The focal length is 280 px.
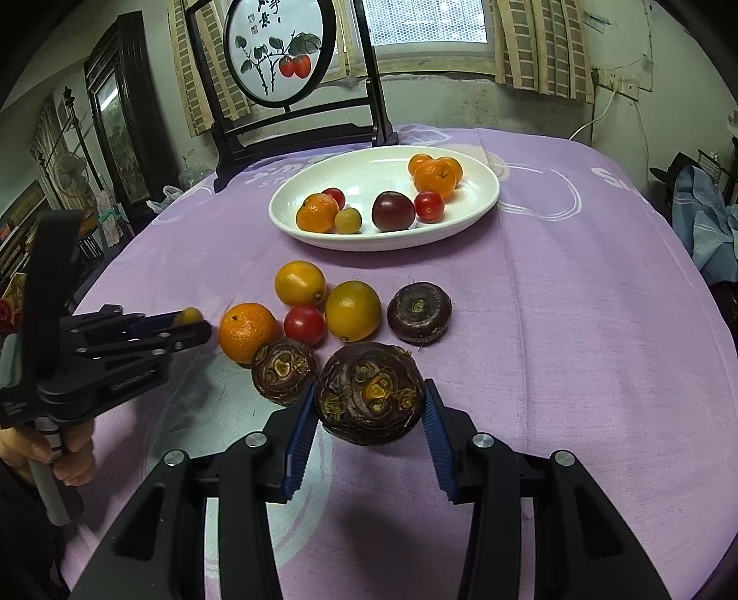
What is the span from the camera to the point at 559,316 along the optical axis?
17.0 centimetres

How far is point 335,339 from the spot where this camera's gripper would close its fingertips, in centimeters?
7.3

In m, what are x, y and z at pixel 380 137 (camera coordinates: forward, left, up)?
(0.397, -0.016, 0.287)

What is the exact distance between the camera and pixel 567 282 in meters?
0.187

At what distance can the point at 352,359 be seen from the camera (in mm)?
113

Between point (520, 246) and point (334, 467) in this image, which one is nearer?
point (334, 467)

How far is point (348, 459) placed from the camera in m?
0.140

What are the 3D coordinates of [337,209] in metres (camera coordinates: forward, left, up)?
(0.258, 0.032, 0.101)

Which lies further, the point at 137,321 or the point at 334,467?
the point at 137,321

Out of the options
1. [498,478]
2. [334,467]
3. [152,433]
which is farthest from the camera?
[152,433]

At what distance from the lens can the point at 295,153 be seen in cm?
50.5

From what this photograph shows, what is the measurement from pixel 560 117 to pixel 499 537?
1.186m

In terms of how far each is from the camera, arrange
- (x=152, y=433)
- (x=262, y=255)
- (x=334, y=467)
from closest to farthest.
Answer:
(x=334, y=467) → (x=152, y=433) → (x=262, y=255)

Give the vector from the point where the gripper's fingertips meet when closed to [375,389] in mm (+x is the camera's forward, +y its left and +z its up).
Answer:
(-24, -1, 8)

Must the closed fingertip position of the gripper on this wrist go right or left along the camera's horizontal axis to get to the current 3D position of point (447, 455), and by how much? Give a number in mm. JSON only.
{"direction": "right", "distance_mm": 22}

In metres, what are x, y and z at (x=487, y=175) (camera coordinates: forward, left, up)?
(0.278, -0.133, 0.159)

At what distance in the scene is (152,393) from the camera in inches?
7.23

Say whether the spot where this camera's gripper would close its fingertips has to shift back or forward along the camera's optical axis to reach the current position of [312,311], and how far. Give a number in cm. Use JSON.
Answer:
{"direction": "forward", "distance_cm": 6.0}

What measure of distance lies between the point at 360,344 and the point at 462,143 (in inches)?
17.09

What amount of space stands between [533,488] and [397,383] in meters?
0.064

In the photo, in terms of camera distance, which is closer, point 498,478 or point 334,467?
point 498,478

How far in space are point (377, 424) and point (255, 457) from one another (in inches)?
1.89

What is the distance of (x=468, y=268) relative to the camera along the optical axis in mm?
220

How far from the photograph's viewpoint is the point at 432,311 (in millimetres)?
174

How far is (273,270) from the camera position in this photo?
258 millimetres

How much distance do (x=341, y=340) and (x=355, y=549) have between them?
0.433 feet

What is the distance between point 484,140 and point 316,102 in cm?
84.6
